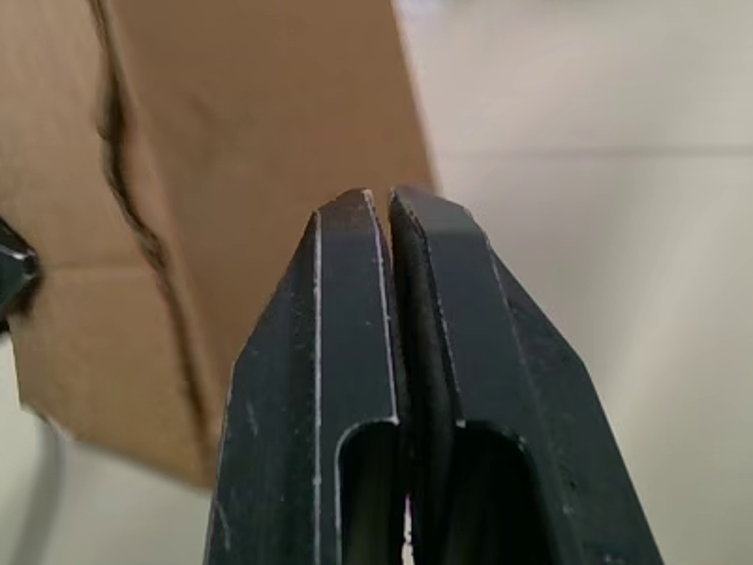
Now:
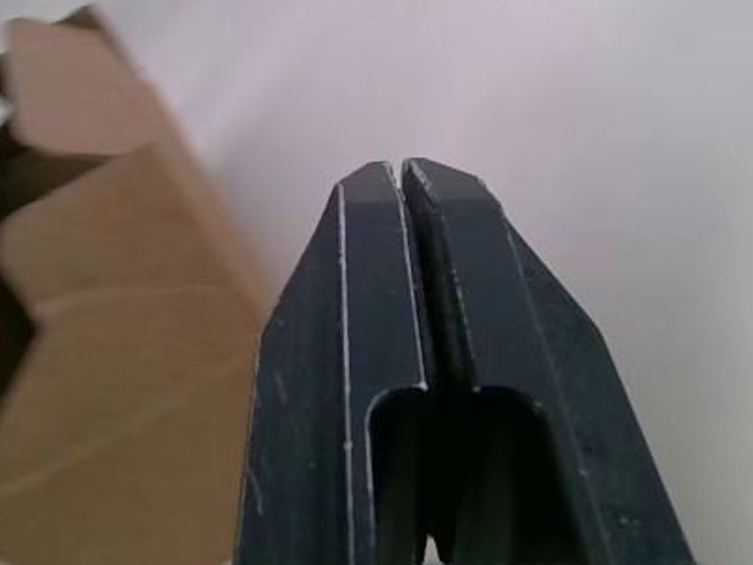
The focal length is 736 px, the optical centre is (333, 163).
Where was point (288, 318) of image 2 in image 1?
on the gripper
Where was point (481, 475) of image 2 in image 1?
on the gripper
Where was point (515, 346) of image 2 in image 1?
on the gripper
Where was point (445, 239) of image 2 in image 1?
on the gripper
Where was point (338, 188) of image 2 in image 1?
on the gripper
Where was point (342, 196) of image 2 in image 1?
on the gripper
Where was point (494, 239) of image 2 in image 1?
on the gripper
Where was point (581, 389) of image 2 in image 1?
on the gripper
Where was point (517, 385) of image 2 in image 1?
on the gripper
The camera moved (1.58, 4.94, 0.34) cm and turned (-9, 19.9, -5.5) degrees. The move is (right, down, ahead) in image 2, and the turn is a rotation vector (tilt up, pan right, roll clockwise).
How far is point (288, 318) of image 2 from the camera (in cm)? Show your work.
Same point in image 1: it moves with the camera, so can't triangulate
Estimated depth ≈ 6.7 cm
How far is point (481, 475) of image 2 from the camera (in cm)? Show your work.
Same point in image 1: it moves with the camera, so can't triangulate
Estimated depth ≈ 6.2 cm
